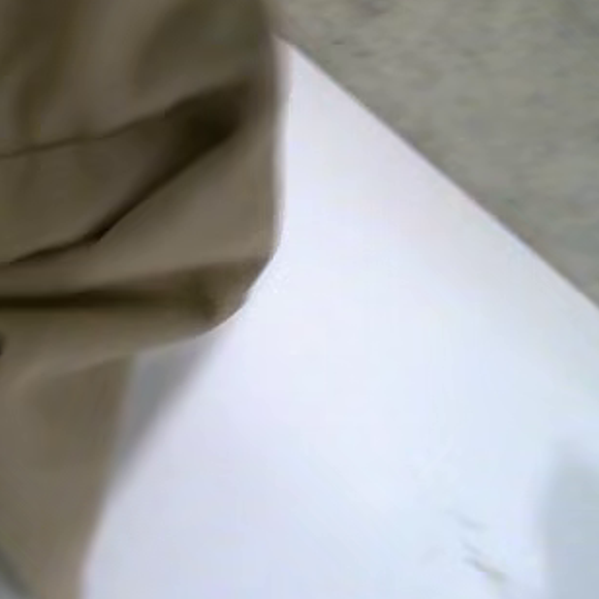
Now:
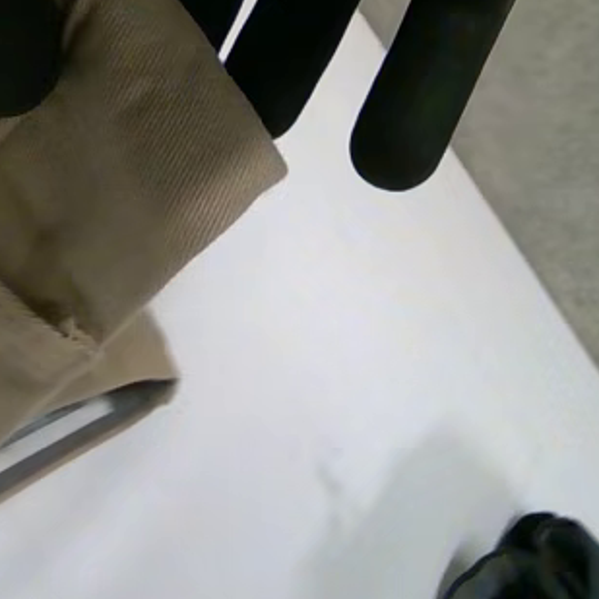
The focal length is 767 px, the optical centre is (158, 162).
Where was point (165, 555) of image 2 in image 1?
out of view
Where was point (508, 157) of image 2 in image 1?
[484, 147]
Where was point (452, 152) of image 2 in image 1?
[423, 157]
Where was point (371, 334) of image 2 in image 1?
[444, 364]
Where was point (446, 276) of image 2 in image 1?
[479, 283]
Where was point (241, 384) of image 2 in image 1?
[340, 468]
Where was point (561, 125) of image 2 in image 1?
[529, 96]
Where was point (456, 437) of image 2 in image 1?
[578, 463]
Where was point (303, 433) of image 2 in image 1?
[433, 511]
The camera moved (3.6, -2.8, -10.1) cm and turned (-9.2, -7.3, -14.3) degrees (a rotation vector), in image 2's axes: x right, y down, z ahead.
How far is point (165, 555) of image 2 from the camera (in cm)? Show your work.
In image 1: out of view, so can't triangulate
Depth: about 30.9 cm
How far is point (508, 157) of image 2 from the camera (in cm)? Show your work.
In image 1: (484, 147)
Lens distortion: small
Without the rotation = (484, 147) rotated by (9.2, 7.3, 14.3) degrees = (618, 119)
Parallax in x = 618 - 508 = 110 px
Pixels from centre = 618 - 158 = 460 px
Depth = (focal length * move right - pixels from centre * move ahead) / parallax = (767 * 3.6 - 460 * (-10.1)) / 110 = (2761.2 - (-4646)) / 110 = 7407.2 / 110 = 67.3 cm
